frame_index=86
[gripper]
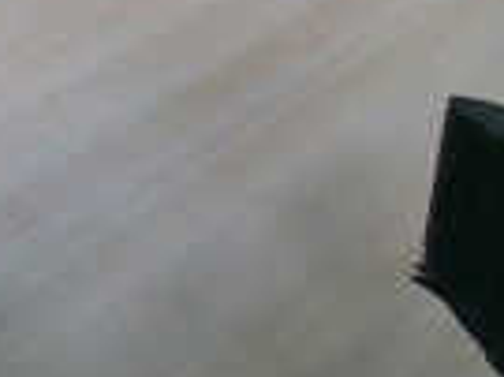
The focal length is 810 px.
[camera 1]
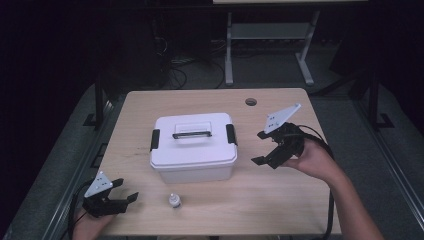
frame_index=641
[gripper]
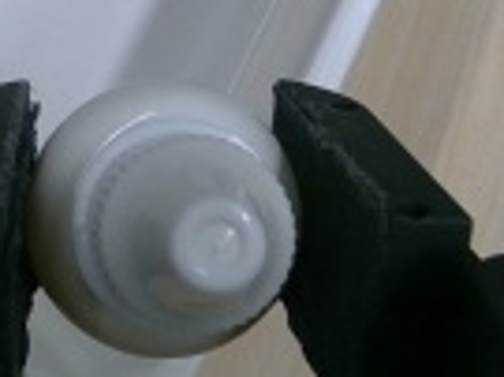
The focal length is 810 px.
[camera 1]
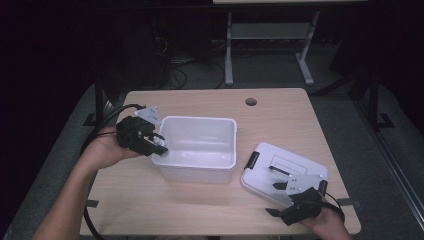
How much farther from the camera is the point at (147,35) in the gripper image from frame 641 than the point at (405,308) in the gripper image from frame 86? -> 16 centimetres
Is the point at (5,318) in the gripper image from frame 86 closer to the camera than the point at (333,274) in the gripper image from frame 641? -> no
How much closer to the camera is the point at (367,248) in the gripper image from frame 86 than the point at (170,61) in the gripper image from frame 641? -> 16 centimetres
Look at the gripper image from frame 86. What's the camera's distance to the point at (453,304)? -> 11 centimetres
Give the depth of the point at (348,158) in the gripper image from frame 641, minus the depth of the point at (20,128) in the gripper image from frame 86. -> -4 centimetres
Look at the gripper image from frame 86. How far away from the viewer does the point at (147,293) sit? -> 12 centimetres
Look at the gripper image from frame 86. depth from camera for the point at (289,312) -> 13 centimetres
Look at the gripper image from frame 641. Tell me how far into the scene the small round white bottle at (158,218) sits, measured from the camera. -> 8 centimetres
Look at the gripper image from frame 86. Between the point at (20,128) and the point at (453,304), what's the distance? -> 7 centimetres
